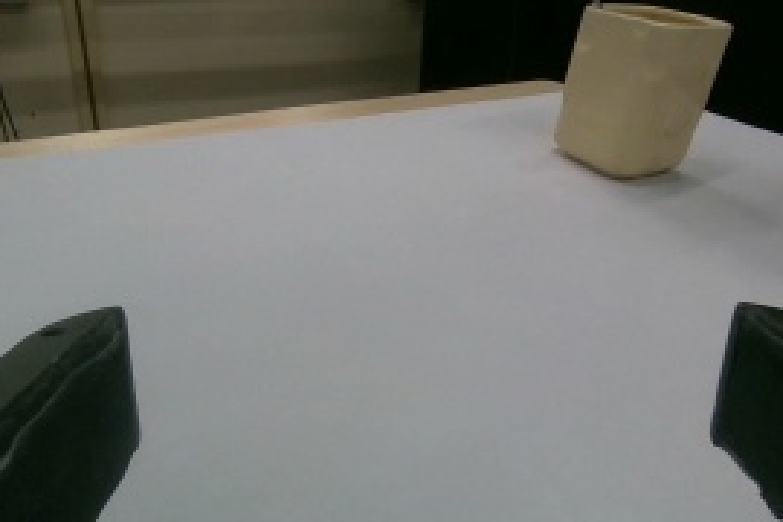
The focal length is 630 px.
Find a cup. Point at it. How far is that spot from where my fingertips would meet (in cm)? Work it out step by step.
Where the fingertips would meet: pixel (416, 332), depth ≈ 11.4 cm
Cup: pixel (651, 50), depth ≈ 41.2 cm
Ahead = object depth − fingertip depth = 41.2 − 11.4 = 29.8 cm
Right of the fingertips ≈ 18.0 cm
Down from the fingertips ≈ -16.6 cm
Straight-line distance = √(ahead² + right² + down²) = √(29.8² + 18.0² + (-16.6)²) = 38.6 cm
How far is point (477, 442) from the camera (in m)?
0.229
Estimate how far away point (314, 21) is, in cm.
164.6
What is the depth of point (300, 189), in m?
0.401
